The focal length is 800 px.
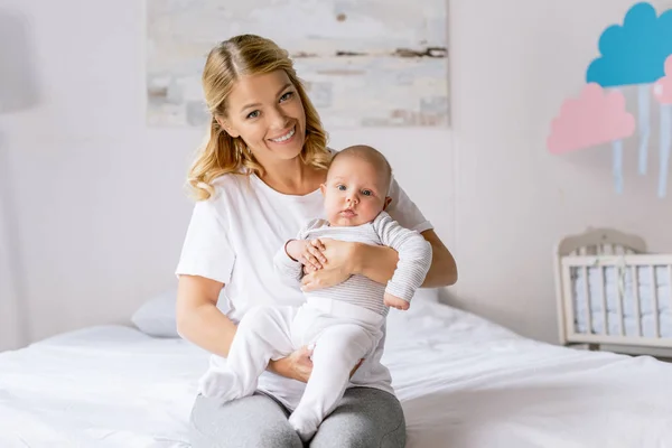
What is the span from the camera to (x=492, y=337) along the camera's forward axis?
2.59 meters

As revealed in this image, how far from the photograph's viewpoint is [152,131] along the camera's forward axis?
3.27 m

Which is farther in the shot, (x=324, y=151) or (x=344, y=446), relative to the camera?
(x=324, y=151)

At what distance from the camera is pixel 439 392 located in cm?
165

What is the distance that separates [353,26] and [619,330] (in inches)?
61.2

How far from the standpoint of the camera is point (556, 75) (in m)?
3.27

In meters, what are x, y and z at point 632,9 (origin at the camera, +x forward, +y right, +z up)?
(3.06, 1.13, 0.82)

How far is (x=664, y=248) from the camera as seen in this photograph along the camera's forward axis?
10.5ft

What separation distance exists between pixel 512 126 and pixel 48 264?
6.46 ft

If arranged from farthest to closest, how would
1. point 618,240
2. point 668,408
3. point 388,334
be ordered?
point 618,240
point 388,334
point 668,408

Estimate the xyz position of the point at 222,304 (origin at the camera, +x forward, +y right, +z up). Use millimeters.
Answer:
(2855, -403, -284)

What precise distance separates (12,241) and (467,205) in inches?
72.9

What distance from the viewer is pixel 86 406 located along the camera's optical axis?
68.3 inches

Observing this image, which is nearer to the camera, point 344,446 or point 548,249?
point 344,446

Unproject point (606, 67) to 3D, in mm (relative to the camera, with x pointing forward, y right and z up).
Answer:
(3100, 1042, 602)

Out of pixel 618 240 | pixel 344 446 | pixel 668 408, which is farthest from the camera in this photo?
pixel 618 240

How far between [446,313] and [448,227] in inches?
22.0

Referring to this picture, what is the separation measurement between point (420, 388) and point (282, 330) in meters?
0.48

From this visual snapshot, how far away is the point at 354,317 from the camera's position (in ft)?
4.49

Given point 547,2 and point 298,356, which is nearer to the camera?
point 298,356

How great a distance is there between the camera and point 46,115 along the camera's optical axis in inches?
129

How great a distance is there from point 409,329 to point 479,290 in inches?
29.5

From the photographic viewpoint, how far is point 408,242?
139 cm
